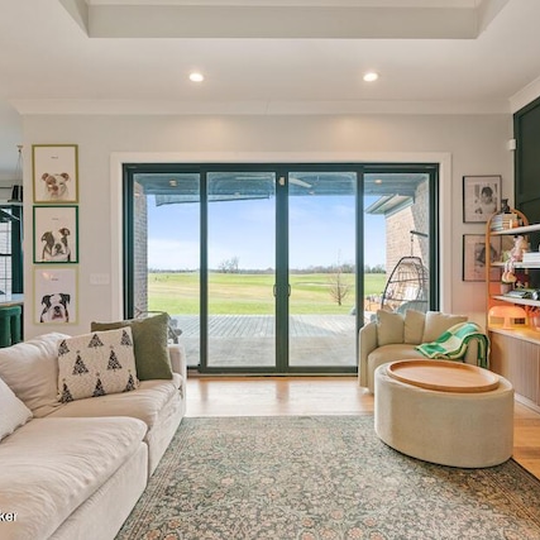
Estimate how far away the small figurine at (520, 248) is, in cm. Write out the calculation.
Edges: (522, 234), (517, 261)
Physical size ≈ 25.6 cm
Apparent size = sqrt((522 - 517)^2 + (261 - 234)^2) = 27 px
Focal length ≈ 390 px
Depth = focal length * physical size / apparent size = 390 * 25.6 / 27 = 369.8 cm
